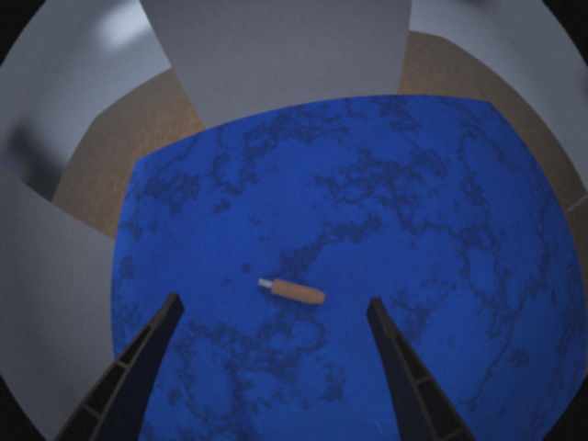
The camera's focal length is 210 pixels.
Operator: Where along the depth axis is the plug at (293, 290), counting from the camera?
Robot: 0.123m
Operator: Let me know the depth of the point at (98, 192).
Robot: 1.535m
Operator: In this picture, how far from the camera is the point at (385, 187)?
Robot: 0.156m
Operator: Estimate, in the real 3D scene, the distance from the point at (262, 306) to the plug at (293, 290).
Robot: 0.027m
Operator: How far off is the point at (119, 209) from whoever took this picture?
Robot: 1.349m
